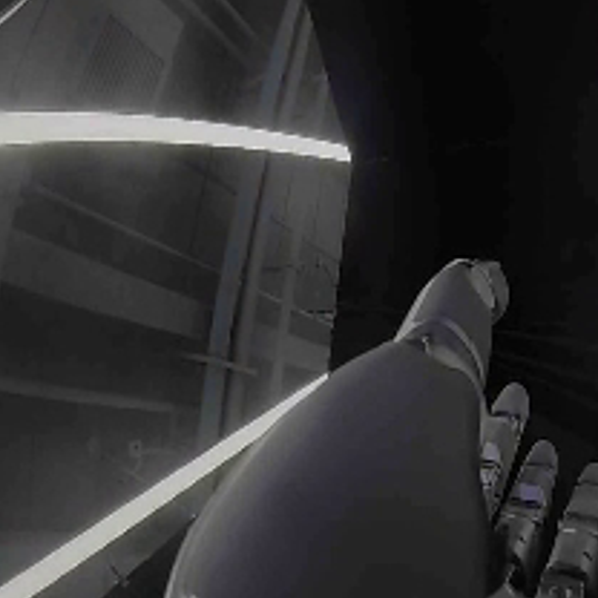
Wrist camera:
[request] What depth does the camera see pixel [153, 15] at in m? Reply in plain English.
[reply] That's 2.57m.
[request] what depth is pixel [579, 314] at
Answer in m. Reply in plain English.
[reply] It's about 0.93m away.
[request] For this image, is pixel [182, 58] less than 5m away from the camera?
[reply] yes
